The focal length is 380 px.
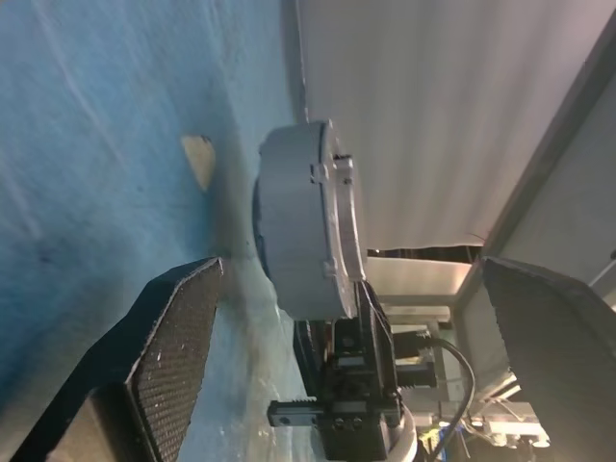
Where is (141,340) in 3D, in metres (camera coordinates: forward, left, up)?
(0.063, 0.028, -0.018)

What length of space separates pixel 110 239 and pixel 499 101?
2.162ft

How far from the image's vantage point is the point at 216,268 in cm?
10.2

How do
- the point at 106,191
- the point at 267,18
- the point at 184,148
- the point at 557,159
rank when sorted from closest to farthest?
the point at 106,191
the point at 184,148
the point at 267,18
the point at 557,159

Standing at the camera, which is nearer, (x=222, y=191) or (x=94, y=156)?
(x=94, y=156)

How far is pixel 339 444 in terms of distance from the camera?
0.210m

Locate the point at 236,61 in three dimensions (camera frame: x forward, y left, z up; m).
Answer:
(0.216, 0.041, 0.101)

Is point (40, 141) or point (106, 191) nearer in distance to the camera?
point (40, 141)

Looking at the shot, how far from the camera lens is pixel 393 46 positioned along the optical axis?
53.8cm

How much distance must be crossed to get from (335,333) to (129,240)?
0.144 meters

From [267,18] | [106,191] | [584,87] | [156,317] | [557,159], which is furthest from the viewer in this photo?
[557,159]

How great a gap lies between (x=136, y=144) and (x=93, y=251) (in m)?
0.036

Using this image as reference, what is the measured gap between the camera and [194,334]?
0.280ft

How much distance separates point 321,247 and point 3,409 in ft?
0.315

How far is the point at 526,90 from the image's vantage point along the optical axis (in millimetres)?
584

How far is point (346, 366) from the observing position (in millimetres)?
208

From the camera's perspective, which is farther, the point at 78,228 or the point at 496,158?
the point at 496,158

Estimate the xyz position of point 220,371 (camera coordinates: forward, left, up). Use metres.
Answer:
(0.173, 0.040, -0.062)

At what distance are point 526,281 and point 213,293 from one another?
7.6 centimetres

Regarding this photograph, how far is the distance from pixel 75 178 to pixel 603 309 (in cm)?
10.8

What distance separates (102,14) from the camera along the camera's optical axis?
3.55 inches

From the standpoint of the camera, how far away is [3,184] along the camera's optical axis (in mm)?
62

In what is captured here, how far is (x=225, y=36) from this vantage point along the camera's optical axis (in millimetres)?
197
